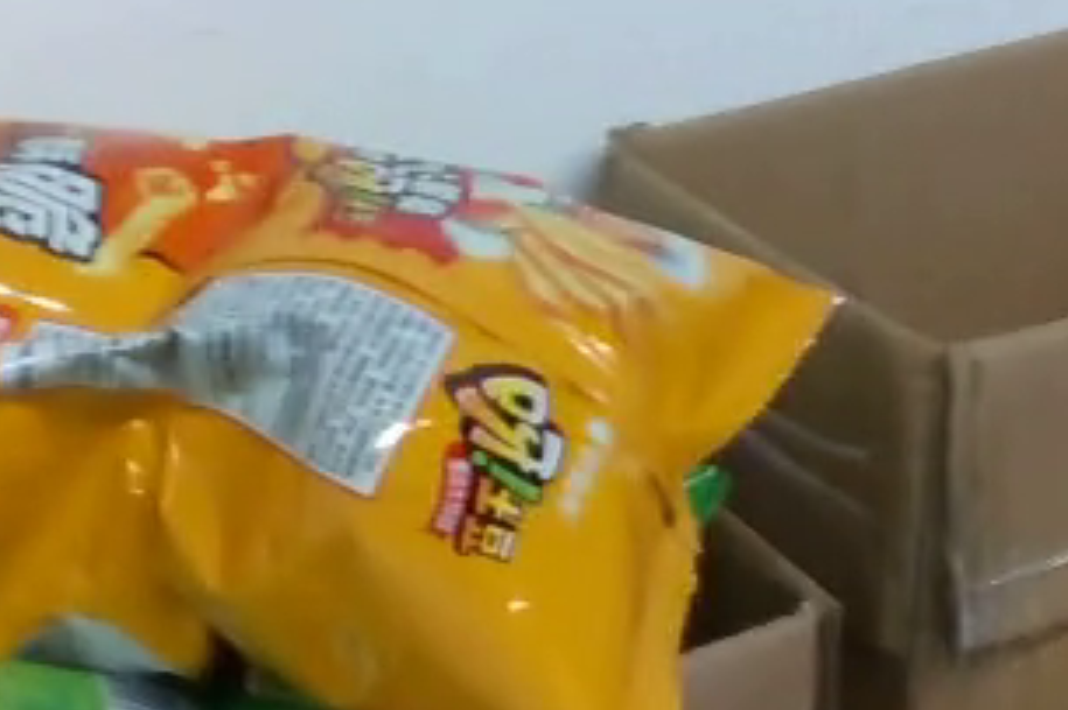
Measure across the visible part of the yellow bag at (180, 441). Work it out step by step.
Physical size ≈ 12.4 cm
Opposite edges: (142, 645), (238, 140)
Size in pixels = √((238 - 142)² + (645 - 140)²) = 514 px
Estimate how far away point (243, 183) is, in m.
0.495
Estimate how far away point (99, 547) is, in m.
0.455
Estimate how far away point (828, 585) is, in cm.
57.3
